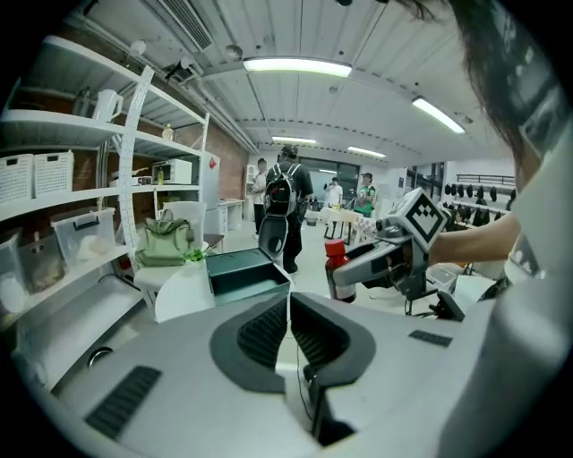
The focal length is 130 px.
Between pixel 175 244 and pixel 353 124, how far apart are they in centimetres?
400.0

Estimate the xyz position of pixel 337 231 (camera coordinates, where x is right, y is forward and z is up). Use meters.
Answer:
(1.377, 3.481, -0.119)

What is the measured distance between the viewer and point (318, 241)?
3.138 m

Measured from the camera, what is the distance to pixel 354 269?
162 mm

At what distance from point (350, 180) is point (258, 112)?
369.6cm

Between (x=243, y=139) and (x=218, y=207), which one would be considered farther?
(x=243, y=139)

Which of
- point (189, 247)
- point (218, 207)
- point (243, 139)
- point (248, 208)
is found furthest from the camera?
point (248, 208)

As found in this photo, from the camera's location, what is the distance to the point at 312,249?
8.755 ft

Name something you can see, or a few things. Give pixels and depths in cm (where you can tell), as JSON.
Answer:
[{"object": "green bag", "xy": [166, 244], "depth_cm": 82.9}, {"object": "backpack", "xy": [286, 192]}]

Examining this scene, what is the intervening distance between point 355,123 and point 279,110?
181.2cm

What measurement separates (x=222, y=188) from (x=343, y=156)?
13.542 ft

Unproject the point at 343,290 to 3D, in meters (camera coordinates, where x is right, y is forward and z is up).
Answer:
(0.084, 0.181, -0.095)

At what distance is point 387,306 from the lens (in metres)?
1.194

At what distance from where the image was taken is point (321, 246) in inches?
111.27

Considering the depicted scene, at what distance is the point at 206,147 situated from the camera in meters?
2.255

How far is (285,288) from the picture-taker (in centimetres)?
42.2

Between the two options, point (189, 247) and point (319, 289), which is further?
point (319, 289)

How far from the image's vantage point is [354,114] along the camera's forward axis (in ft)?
7.253
